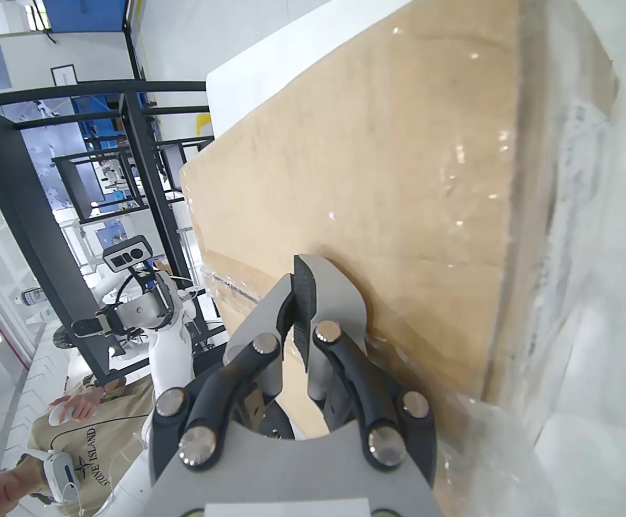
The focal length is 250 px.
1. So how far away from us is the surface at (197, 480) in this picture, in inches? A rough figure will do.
2 in
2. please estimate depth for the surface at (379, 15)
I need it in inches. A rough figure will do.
8 in
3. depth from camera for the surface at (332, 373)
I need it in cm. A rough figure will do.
8 cm
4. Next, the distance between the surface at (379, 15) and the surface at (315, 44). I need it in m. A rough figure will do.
0.09 m
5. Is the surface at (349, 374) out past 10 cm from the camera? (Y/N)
N
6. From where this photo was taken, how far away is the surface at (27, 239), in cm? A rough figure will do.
51 cm
